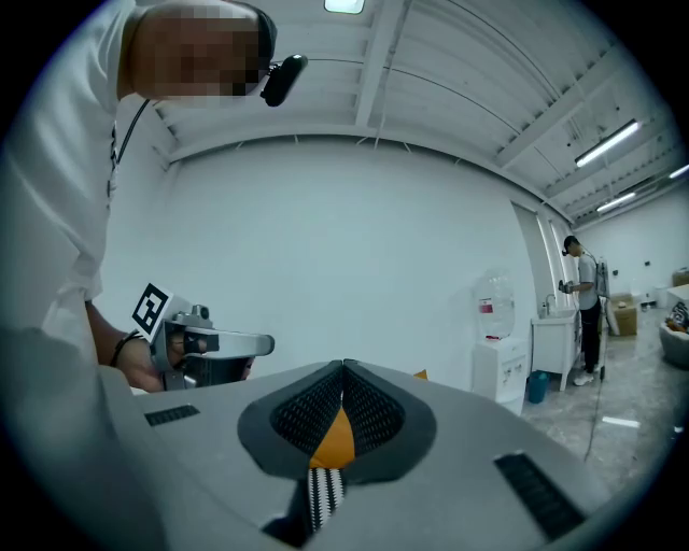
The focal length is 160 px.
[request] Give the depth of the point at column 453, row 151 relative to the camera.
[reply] 52.8 inches
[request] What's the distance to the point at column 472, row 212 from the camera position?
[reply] 54.0 inches
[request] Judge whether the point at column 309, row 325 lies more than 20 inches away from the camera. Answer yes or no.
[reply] Yes
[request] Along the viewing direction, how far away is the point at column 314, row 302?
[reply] 40.2 inches
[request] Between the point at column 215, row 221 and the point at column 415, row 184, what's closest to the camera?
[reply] The point at column 215, row 221
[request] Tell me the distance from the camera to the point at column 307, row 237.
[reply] 43.5 inches
